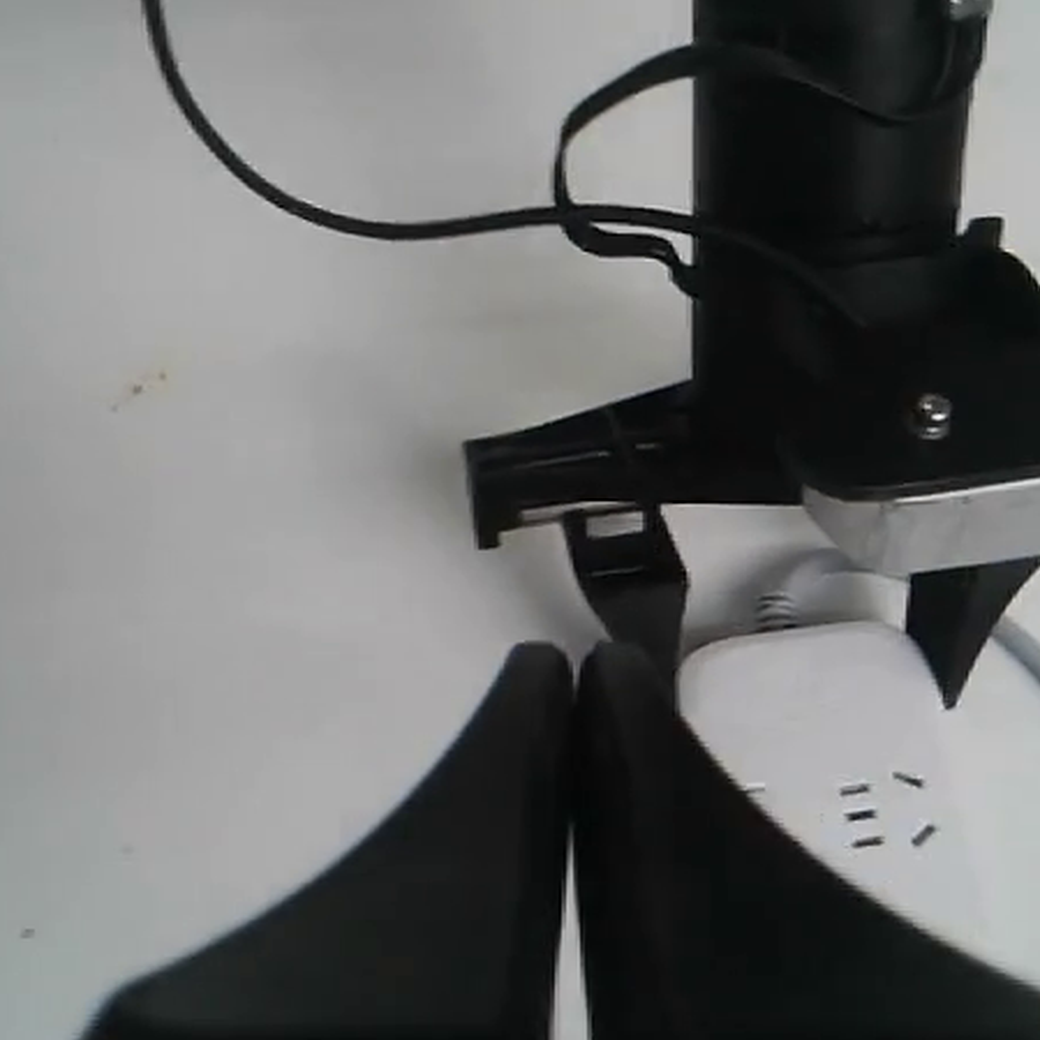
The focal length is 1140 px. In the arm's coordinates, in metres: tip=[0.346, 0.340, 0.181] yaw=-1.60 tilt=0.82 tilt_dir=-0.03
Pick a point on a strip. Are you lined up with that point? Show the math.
Strip: pixel (865, 812)
Where the gripper would land if lowered straight down: (543, 935)
Error right in the picture ~ 0.078 m
Error up in the picture ~ 0.026 m
Picture right, in the arm's axes = (cos(yaw), sin(yaw)) = (cos(-1.60), sin(-1.60)) = (-0.029, -1.000)
Picture up, in the arm's axes = (-sin(yaw), cos(yaw)) = (1.000, -0.029)
Move = error right * picture right + error up * picture up = 0.078 * (-0.029, -1.000) + 0.026 * (1.000, -0.029) = (0.024, -0.079) m
Target = tip + move = (0.346, 0.340) + (0.024, -0.079) = (0.370, 0.261) m
Length of the move = sqrt(0.024**2 + (-0.079)**2) = 0.083 m
Lined up (within 0.02 m)? 0.083 >= 0.02, so no
